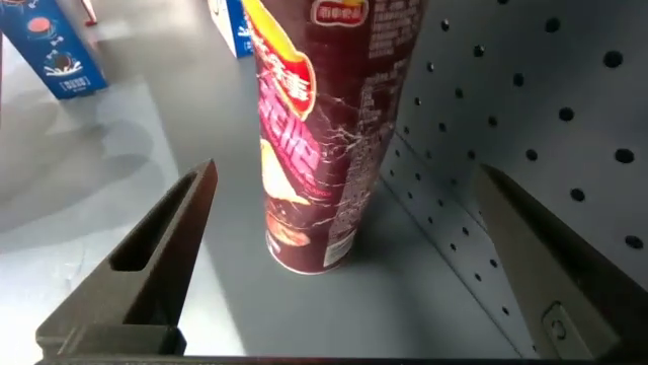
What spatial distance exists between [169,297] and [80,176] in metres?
0.264

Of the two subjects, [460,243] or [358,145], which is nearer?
[358,145]

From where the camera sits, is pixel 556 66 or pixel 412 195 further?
pixel 412 195

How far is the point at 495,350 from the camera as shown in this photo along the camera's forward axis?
0.212 metres

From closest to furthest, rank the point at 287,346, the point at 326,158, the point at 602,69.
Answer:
the point at 602,69, the point at 326,158, the point at 287,346

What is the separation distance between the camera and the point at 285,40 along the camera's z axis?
98 millimetres

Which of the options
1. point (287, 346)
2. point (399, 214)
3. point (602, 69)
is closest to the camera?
point (602, 69)

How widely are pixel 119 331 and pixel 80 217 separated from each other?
0.251 m

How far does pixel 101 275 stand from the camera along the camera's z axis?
2.88 inches

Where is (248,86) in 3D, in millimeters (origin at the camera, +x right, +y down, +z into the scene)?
(-83, -102, 356)

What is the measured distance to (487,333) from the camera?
215 mm

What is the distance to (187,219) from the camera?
0.095 meters

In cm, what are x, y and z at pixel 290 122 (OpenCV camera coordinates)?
(-1.3, -2.2, 12.5)

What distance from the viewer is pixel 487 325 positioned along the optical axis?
21.8cm

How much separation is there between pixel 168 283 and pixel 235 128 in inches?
10.00

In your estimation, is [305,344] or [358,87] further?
[305,344]

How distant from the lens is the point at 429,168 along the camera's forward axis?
0.699ft

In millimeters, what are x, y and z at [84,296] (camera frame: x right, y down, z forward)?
(-51, 24, 69)

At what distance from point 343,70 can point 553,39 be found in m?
0.071

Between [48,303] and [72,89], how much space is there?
0.218 metres

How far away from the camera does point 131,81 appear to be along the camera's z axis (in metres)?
0.356

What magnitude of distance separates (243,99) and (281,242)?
192 millimetres

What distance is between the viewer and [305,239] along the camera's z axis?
192 millimetres
